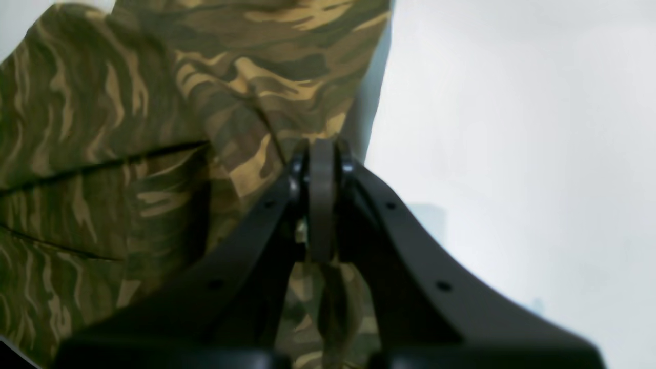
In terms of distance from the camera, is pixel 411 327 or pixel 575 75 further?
pixel 575 75

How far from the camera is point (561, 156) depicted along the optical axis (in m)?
0.148

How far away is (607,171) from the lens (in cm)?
14.4

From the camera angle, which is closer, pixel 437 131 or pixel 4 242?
pixel 437 131

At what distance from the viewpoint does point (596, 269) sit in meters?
0.150

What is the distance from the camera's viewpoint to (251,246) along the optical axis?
6.8cm

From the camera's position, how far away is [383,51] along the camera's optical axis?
0.509 ft

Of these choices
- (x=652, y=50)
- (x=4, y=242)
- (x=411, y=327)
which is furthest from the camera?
(x=4, y=242)

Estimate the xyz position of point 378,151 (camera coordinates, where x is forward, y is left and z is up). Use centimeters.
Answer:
(16.7, -3.0, 2.0)

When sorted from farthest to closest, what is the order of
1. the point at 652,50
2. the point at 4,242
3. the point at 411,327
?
the point at 4,242, the point at 652,50, the point at 411,327

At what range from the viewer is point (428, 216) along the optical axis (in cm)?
16.5

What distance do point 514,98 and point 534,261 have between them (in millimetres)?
91

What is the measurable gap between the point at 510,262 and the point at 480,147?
0.067 meters

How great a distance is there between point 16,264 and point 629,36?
1.451 feet

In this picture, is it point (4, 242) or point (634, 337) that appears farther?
point (4, 242)

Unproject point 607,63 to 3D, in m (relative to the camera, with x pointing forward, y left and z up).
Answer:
(0.139, -0.140, 0.061)

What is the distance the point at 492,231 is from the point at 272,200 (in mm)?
133

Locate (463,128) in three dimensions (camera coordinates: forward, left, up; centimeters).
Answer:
(15.6, -7.5, 3.1)

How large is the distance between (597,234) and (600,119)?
6.1cm

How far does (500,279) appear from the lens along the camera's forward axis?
16.1 centimetres

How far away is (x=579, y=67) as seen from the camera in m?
0.142

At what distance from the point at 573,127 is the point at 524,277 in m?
0.085

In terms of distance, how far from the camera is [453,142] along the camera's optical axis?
15.8 centimetres
